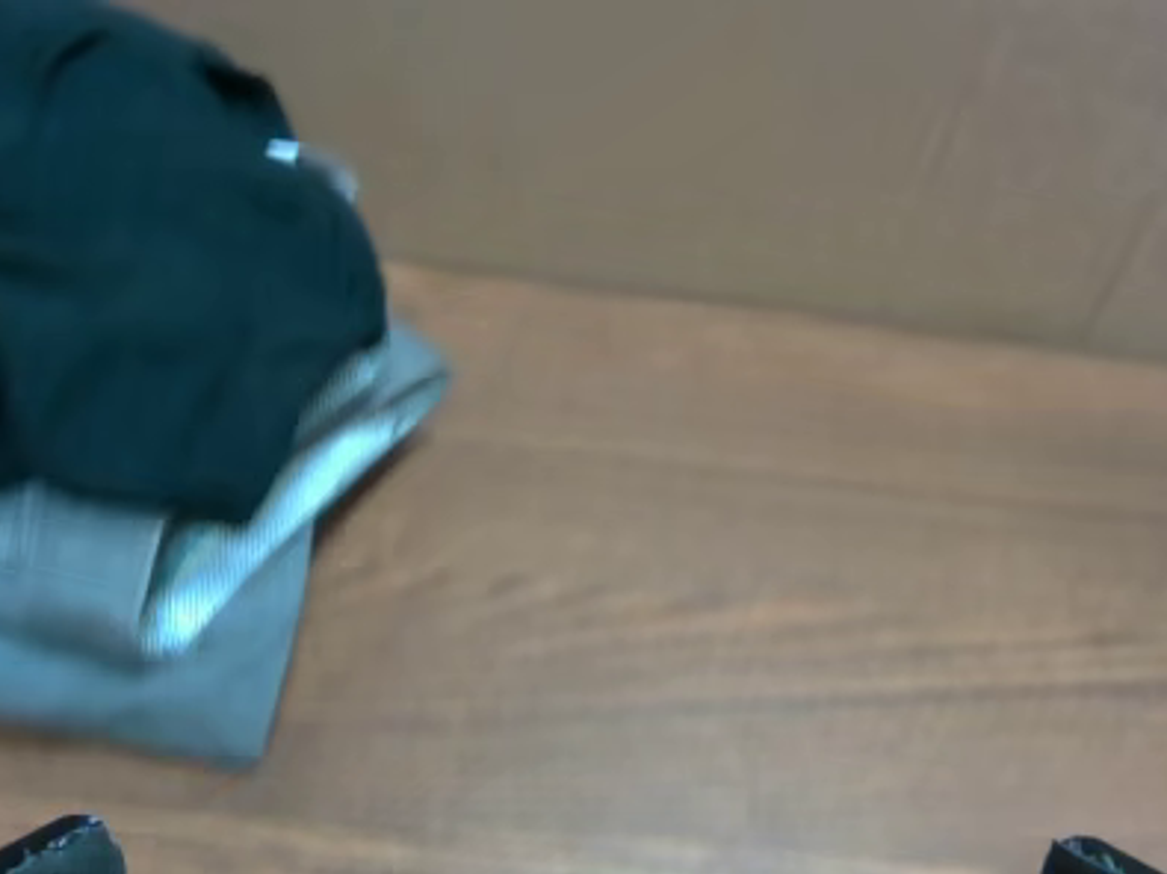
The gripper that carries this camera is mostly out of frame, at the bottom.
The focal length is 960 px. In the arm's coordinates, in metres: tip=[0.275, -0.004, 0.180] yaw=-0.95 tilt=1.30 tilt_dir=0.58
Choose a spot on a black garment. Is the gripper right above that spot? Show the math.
Black garment: pixel (13, 281)
Spot straight below the gripper: below the image
Error right in the image: about -0.171 m
Error up in the image: about 0.227 m
Image right, in the arm's axes = (cos(yaw), sin(yaw)) = (cos(-0.95), sin(-0.95)) = (0.582, -0.813)
Image up, in the arm's axes = (-sin(yaw), cos(yaw)) = (0.813, 0.582)
Move = error right * image right + error up * image up = -0.171 * (0.582, -0.813) + 0.227 * (0.813, 0.582) = (0.085, 0.271) m
Goal = tip + move = (0.275, -0.004) + (0.085, 0.271) = (0.360, 0.267) m
Length of the move = sqrt(0.085^2 + 0.271^2) = 0.284 m
Lined up (within 0.02 m)? 0.284 >= 0.02, so no
